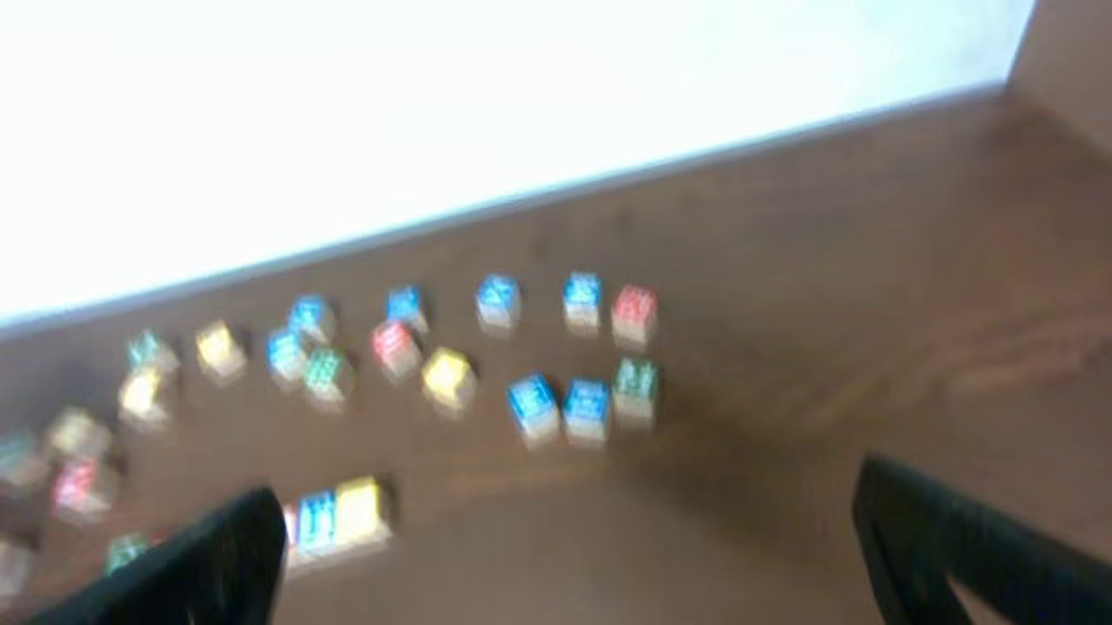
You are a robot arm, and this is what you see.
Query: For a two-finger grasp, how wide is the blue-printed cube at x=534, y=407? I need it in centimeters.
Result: I'd put it at 3.3 centimeters.
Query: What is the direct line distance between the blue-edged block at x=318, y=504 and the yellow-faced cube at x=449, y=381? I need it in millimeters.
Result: roughly 132 millimeters
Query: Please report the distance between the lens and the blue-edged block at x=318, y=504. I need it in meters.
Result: Roughly 0.414 meters from the viewpoint.
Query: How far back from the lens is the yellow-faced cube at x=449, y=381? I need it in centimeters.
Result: 46.5 centimeters or so.
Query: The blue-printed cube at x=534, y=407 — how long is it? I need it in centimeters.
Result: It comes to about 5.1 centimeters.
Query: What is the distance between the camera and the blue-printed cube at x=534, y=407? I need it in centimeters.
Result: 43.4 centimeters or so.
